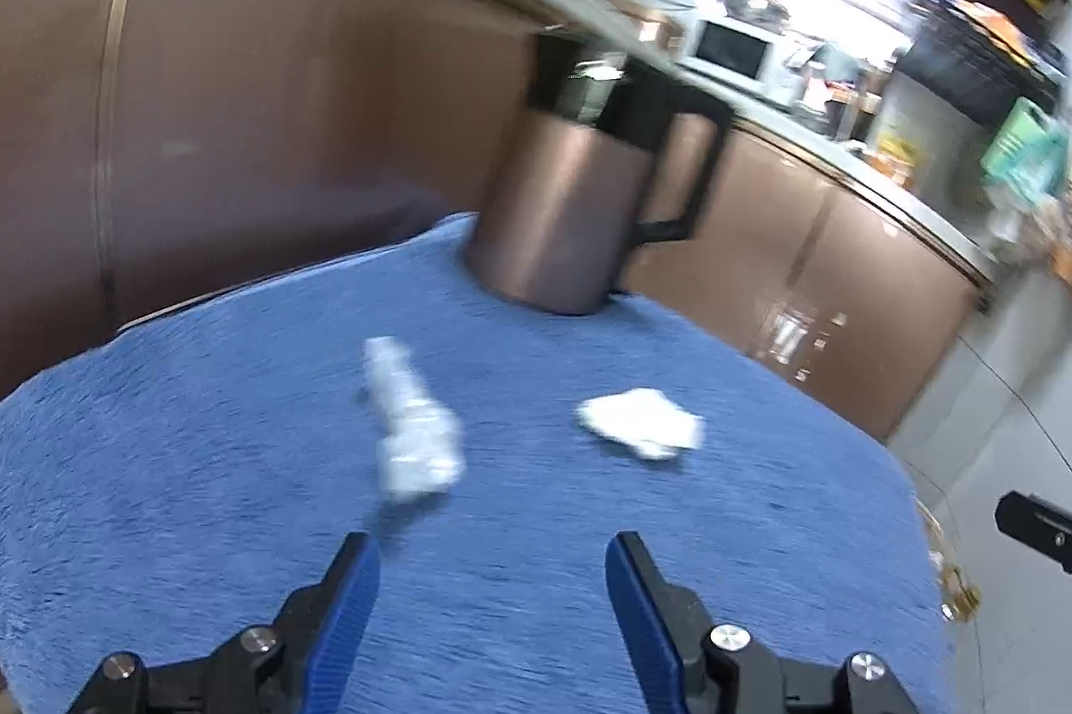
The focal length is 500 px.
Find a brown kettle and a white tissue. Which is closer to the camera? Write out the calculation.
Brown kettle: pixel (556, 231), depth ≈ 39.7 cm
White tissue: pixel (638, 418), depth ≈ 30.6 cm
Compare the depths: 30.6 < 39.7
Closer to the camera: white tissue
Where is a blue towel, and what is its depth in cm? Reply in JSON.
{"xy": [181, 473], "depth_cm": 19.6}
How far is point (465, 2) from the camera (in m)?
0.39
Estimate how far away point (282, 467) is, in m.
0.22
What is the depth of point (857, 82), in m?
0.94
